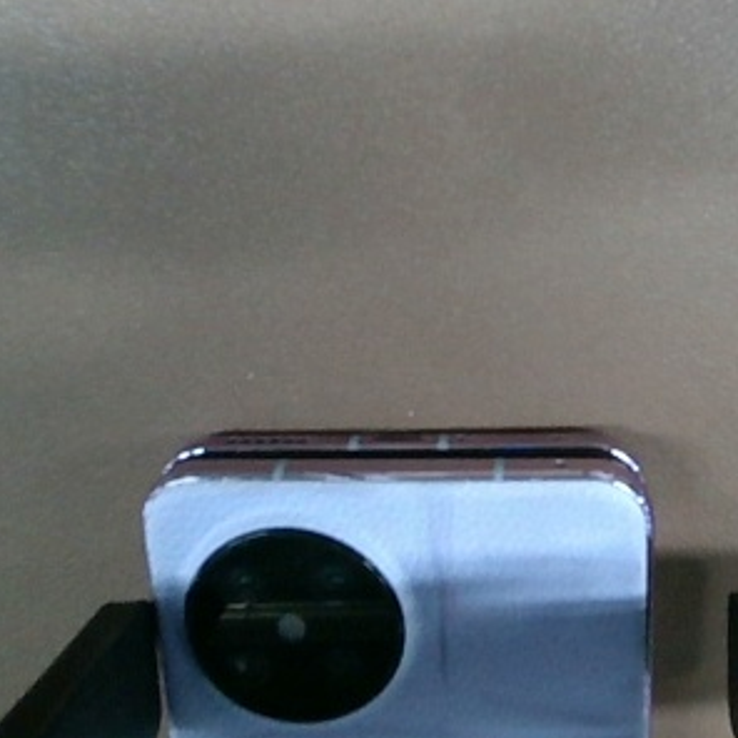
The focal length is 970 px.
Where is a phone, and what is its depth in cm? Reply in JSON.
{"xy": [407, 644], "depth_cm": 13.8}
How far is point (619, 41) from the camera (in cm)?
13.8
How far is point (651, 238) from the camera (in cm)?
14.5
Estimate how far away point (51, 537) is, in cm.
15.8
